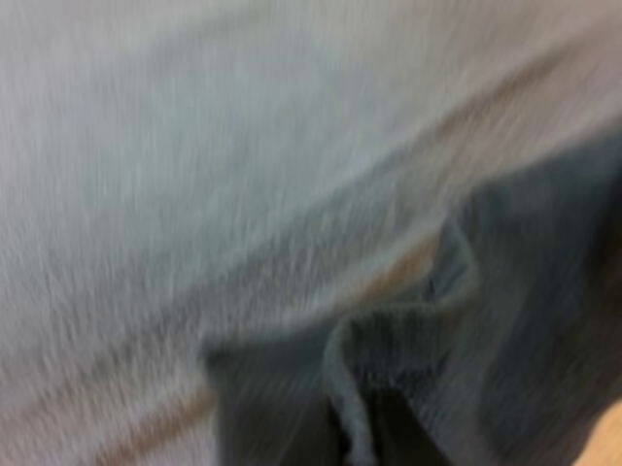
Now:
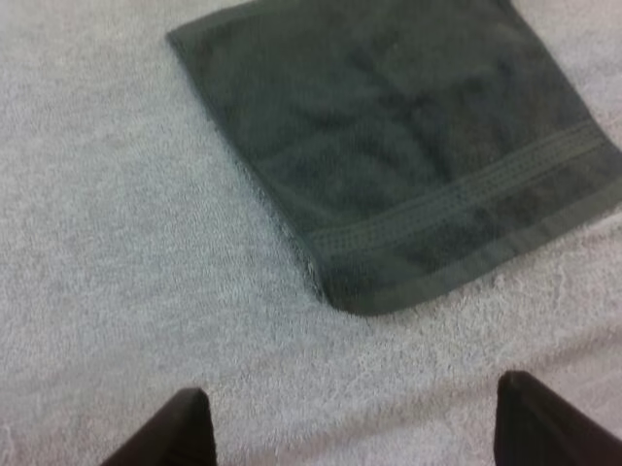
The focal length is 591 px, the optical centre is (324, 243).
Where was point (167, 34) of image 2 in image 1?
out of view
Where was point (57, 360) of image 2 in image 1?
out of view
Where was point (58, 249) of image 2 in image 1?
out of view
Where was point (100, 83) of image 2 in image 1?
out of view
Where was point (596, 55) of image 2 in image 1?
out of view
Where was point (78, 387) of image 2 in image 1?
out of view
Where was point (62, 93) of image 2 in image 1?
out of view
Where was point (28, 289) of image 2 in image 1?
out of view
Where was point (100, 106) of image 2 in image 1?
out of view
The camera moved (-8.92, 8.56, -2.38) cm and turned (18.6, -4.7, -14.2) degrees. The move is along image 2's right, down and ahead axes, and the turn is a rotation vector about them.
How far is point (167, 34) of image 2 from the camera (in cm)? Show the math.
In image 1: out of view, so can't triangulate
Depth ≈ 35.8 cm
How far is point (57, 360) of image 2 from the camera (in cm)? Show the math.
In image 1: out of view, so can't triangulate
Depth ≈ 27.4 cm
